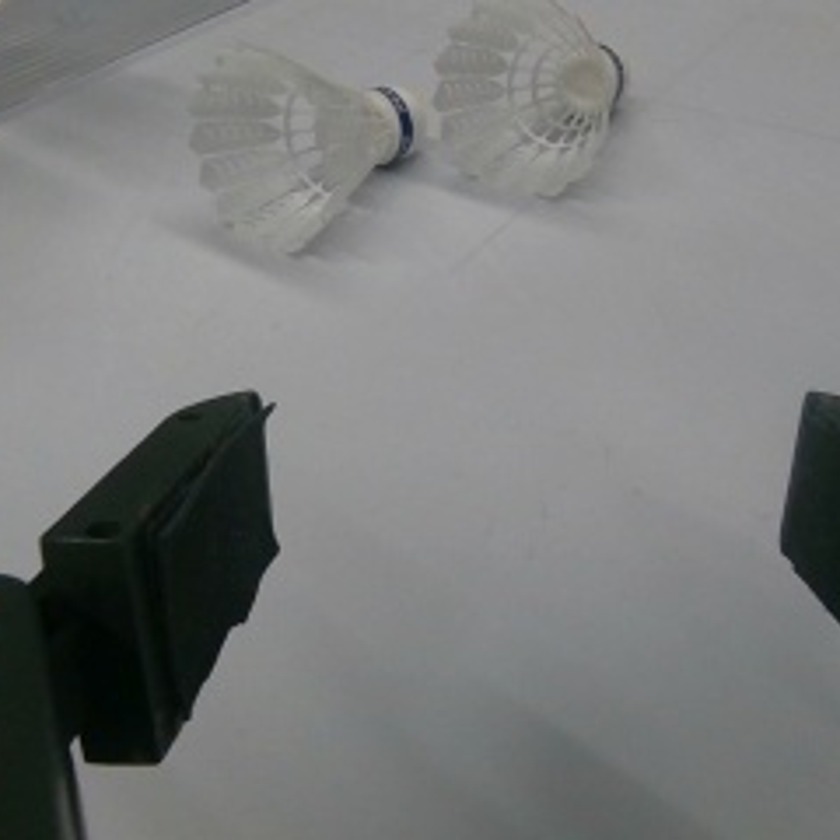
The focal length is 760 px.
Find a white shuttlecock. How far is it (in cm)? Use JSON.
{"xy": [295, 134], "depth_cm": 24.8}
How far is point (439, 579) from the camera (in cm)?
15.7
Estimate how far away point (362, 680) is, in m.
0.14
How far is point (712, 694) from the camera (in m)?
0.14
